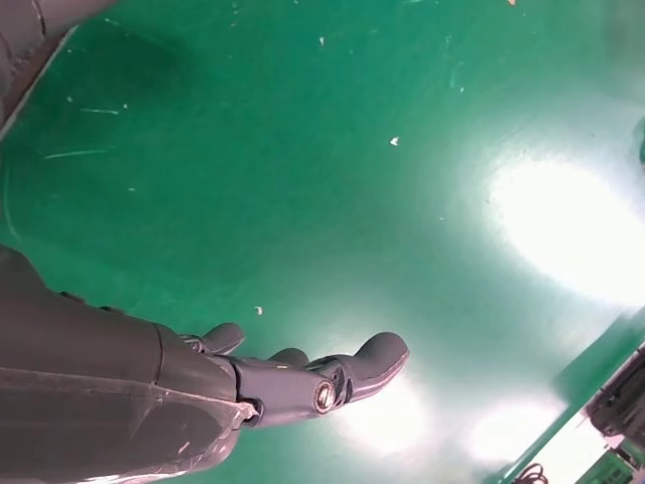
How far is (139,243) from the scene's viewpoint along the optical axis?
0.176 meters

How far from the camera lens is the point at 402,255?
0.271 m

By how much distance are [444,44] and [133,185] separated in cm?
15.6

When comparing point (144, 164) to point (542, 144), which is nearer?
point (144, 164)

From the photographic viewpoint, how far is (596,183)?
0.355 m

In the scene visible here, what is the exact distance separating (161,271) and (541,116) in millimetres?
242

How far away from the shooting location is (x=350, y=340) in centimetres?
28.6

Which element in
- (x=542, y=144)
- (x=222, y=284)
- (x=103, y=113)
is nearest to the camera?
(x=103, y=113)

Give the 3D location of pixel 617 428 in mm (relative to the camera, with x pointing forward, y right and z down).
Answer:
(691, 453, 287)

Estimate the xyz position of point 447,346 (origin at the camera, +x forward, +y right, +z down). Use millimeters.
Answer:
(360, 102, 85)

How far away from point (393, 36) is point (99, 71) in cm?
12.2

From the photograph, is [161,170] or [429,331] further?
[429,331]

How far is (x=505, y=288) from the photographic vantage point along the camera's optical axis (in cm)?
36.3

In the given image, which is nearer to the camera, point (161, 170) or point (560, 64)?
point (161, 170)

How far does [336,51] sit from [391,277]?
143mm

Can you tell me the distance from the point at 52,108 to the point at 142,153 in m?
0.033

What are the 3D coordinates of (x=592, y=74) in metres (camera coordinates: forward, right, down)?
(0.282, 0.168, -0.105)

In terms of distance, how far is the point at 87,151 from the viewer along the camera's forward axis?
0.149 m

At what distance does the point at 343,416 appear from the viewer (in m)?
0.329

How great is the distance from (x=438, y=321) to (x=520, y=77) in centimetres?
17.4

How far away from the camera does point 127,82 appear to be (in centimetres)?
14.6

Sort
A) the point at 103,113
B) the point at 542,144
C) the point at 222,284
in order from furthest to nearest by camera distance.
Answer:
the point at 542,144
the point at 222,284
the point at 103,113

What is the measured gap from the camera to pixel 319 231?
0.226 metres
